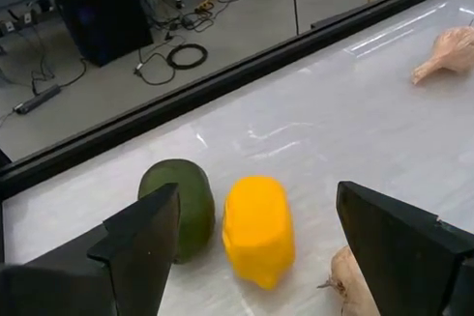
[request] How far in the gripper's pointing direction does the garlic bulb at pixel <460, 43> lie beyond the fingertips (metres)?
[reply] Approximately 0.198m.
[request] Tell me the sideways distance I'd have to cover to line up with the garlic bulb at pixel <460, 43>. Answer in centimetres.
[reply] Best guess: 19.9cm right.
